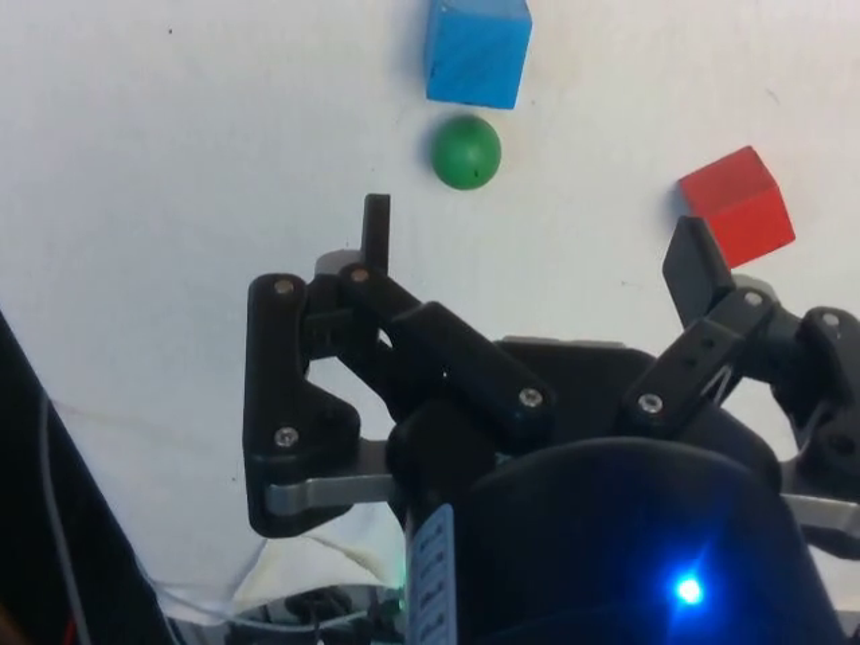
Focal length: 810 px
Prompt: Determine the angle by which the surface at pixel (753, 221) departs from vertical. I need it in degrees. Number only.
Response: 86

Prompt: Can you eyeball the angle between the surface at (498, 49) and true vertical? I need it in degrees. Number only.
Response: 87

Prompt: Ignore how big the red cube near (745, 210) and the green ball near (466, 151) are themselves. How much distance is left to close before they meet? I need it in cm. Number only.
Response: 12.8

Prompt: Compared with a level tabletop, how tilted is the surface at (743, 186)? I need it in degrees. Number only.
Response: 86

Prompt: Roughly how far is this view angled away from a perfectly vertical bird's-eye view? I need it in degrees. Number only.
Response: 41

